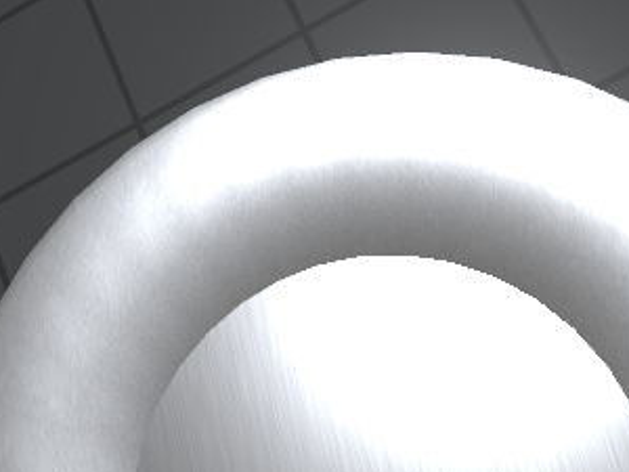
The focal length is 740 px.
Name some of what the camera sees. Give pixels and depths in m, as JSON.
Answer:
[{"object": "plate", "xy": [445, 428], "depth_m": 0.168}]

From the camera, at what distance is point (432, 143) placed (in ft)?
0.578

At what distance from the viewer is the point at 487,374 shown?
0.168m

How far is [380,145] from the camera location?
180 mm

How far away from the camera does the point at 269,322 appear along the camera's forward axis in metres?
0.187

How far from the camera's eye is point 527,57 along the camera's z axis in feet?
0.609
